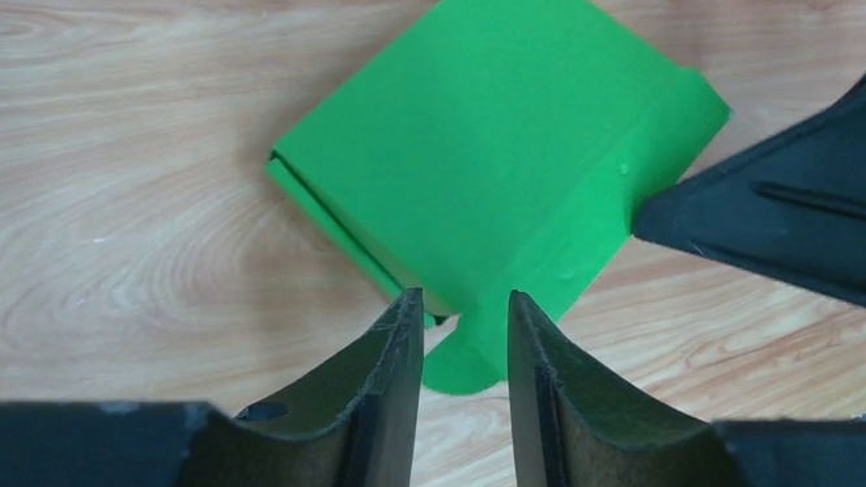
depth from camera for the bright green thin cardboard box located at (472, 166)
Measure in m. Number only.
0.178
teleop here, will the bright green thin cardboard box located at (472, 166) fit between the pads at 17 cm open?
Yes.
